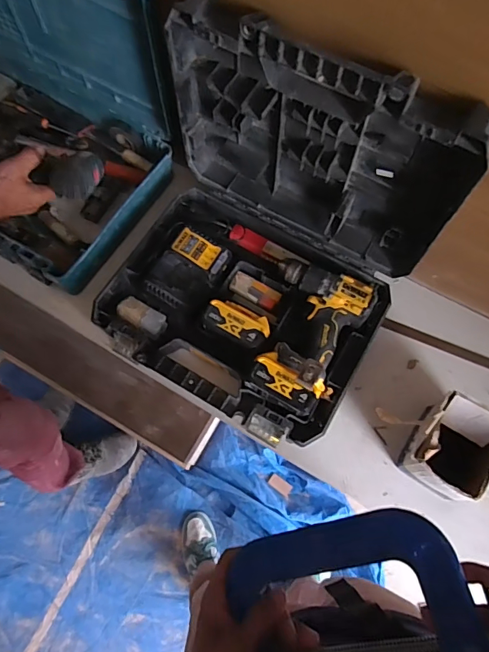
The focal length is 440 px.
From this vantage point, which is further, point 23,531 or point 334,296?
point 23,531

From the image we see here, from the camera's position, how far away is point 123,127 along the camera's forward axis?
2.839 feet

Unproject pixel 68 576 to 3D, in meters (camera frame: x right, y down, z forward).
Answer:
(-0.536, 0.765, 1.342)

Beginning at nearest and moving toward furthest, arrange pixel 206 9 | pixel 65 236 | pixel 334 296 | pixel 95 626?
1. pixel 206 9
2. pixel 334 296
3. pixel 65 236
4. pixel 95 626

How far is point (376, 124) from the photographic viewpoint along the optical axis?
587mm

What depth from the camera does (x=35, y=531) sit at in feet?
4.511

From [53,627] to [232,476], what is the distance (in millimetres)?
673

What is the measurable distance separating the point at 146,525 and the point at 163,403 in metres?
0.552

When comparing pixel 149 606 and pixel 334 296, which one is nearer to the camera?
pixel 334 296

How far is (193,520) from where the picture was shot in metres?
1.353

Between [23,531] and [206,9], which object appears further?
[23,531]

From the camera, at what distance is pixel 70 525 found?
4.556 ft

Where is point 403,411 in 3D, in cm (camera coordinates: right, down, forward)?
(27.4, 14.7, 75.1)

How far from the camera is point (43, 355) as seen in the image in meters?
1.127

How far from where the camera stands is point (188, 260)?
0.775 m

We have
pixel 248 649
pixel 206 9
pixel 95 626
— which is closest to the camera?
pixel 248 649

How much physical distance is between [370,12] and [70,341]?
2.981ft

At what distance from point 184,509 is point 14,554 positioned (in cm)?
53.0

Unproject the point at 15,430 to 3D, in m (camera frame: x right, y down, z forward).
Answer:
(-0.434, 0.198, 0.838)

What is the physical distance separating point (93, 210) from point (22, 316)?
1.324ft

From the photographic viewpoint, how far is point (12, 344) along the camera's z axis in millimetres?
1154

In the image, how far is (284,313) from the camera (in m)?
0.762

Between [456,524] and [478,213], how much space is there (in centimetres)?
48.1
